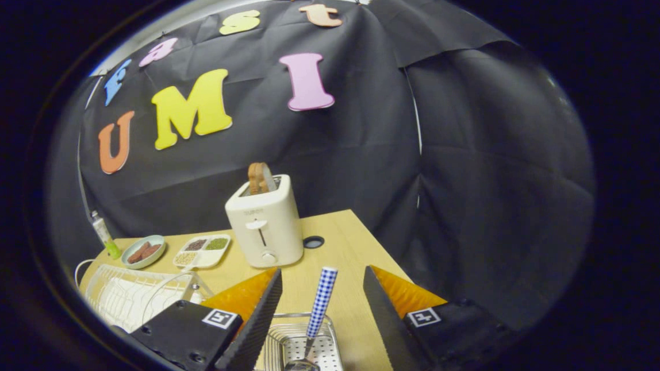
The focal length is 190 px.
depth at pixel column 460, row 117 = 44 cm
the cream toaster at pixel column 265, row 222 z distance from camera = 30 cm
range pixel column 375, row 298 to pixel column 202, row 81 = 83 cm
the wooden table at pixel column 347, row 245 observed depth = 40 cm
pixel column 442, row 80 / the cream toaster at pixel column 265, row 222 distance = 72 cm
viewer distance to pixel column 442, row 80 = 44 cm
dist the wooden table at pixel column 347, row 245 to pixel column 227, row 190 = 46 cm
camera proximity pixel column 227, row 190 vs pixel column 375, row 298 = Pixel column 375, row 298
